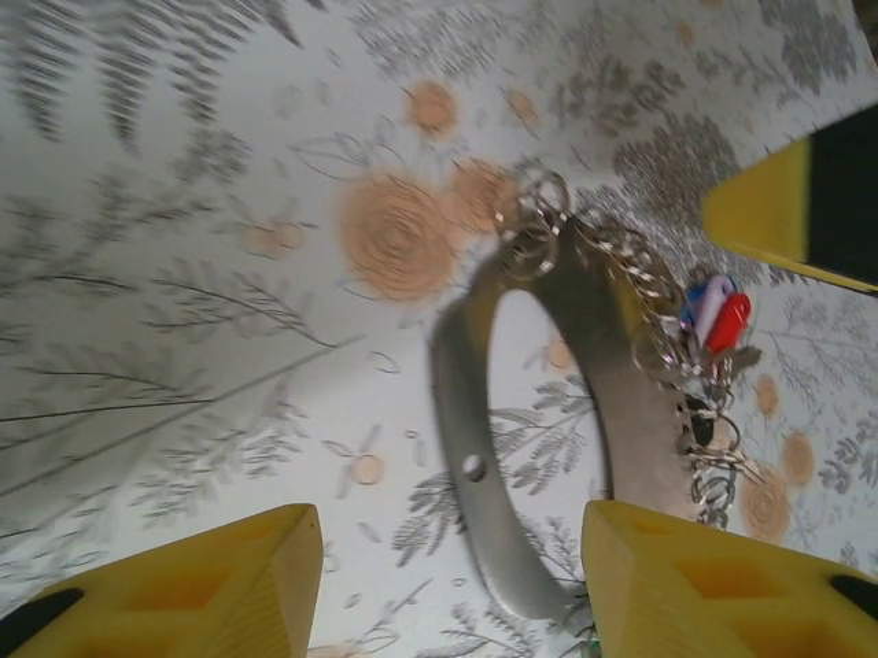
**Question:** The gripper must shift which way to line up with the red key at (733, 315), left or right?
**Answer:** right

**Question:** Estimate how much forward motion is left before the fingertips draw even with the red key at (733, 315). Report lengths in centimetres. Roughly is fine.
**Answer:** 17 cm

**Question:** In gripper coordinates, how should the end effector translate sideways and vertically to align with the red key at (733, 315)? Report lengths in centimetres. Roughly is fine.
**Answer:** 14 cm right / 4 cm down

